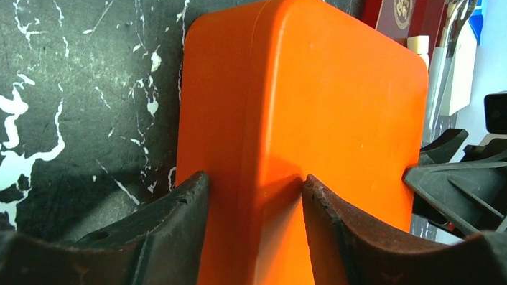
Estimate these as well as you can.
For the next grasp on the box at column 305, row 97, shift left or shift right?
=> right
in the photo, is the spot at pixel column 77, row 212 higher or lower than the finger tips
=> lower
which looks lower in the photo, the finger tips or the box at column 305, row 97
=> the finger tips
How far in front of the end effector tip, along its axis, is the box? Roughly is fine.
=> around 22 mm
